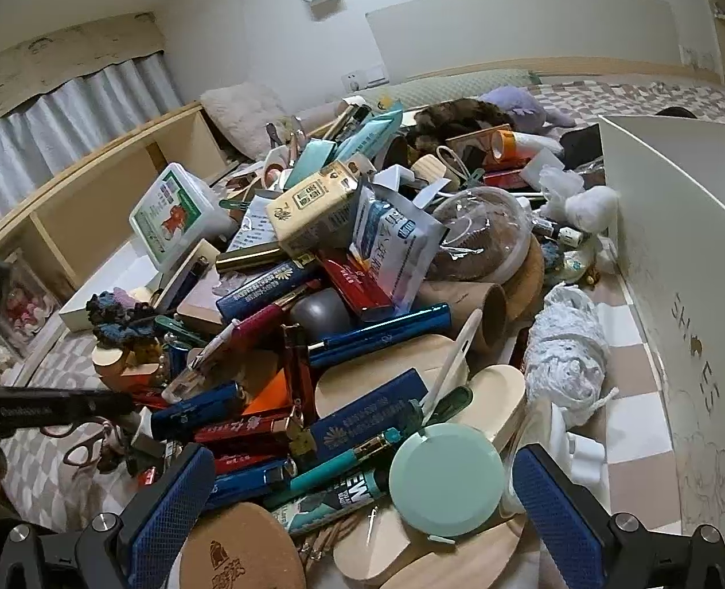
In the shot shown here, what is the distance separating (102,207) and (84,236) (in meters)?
0.125

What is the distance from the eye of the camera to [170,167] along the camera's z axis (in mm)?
335

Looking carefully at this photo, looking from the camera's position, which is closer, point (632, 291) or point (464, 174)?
point (632, 291)

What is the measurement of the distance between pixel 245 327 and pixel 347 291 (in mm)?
67

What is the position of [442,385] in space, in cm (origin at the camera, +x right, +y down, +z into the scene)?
(3.8, 4.2, 16.1)

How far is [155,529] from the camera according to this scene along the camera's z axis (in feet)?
0.200

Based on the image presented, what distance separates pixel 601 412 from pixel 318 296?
0.182 meters

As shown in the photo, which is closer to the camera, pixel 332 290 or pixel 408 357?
pixel 408 357

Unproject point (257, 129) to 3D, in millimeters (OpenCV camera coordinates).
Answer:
(-357, -580, 1094)

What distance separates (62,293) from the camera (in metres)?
0.629

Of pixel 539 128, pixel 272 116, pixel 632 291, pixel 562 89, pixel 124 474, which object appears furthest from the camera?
pixel 272 116

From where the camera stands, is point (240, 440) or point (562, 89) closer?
point (240, 440)

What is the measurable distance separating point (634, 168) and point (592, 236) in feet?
0.258

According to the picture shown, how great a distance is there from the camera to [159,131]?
897mm

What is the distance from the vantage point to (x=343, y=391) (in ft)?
0.616

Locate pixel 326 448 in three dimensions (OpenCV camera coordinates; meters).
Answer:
(-0.019, 0.079, 0.170)

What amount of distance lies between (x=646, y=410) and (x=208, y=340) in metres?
0.293

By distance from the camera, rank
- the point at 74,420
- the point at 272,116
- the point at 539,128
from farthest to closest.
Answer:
the point at 272,116
the point at 539,128
the point at 74,420

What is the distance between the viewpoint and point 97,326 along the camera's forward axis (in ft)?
0.882

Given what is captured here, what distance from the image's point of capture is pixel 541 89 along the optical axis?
0.819 meters

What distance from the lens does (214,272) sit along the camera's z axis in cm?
27.9

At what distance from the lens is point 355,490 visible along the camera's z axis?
145 millimetres

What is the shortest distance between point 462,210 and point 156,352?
0.916ft
